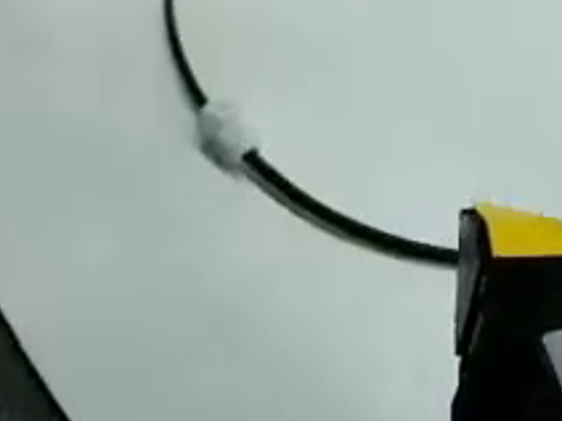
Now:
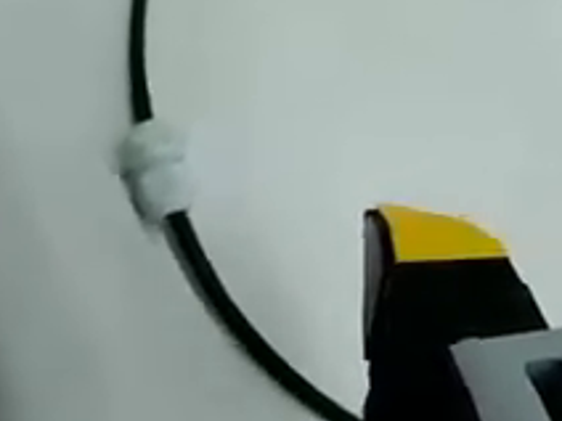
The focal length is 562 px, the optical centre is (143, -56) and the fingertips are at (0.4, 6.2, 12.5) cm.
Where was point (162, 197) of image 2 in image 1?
[236, 142]
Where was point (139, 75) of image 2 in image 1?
[190, 78]
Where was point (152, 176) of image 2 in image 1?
[224, 131]
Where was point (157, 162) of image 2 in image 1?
[224, 122]
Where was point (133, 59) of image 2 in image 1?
[182, 70]
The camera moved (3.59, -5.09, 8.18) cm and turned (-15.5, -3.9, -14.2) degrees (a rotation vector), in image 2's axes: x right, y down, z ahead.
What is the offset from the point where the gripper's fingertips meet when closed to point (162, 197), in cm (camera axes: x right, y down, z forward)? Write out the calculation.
Same point in image 1: (236, 142)
Lens distortion: noticeable, but triangulation still works here
Corrected for the turn = (236, 142) rotated by (15.5, 3.9, 14.2) degrees = (238, 5)
Parallax in y = 5 - 197 = -192 px
Pixels from centre = 5 - (-56) = 61 px
Depth = (focal length * move down - pixels from centre * move ahead) / parallax = (562 * (-5.09) - 61 * 8.18) / (-192) = (-2860.58 - 498.98) / (-192) = -3359.56 / (-192) = 17.5 cm
Right of the camera ≈ 0.6 cm
Down from the camera ≈ 8.5 cm
Offset = (right, down, depth) - fingertips = (0.6, 8.5, 17.5) - (0.4, 6.2, 12.5) = (0.2, 2.3, 5.0) cm
Between the fingers? no
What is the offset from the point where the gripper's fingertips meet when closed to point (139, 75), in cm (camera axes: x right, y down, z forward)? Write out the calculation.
Same point in image 1: (190, 78)
Lens distortion: small
Corrected for the turn = (190, 78) rotated by (15.5, 3.9, 14.2) degrees = (212, -63)
Parallax in y = -63 - 75 = -138 px
Pixels from centre = -63 - (-56) = -7 px
Depth = (focal length * move down - pixels from centre * move ahead) / parallax = (562 * (-5.09) - (-7) * 8.18) / (-138) = (-2860.58 - (-57.26)) / (-138) = -2803.32 / (-138) = 20.3 cm
Right of the camera = (x - centre x) * depth / focal length = (139 - 143) * 20.3 / 562 = -0.1 cm
Down from the camera = (y - centre y) * depth / focal length = (75 - (-56)) * 20.3 / 562 = 4.7 cm
Offset = (right, down, depth) - fingertips = (-0.1, 4.7, 20.3) - (0.4, 6.2, 12.5) = (-0.5, -1.5, 7.8) cm
Between the fingers? no
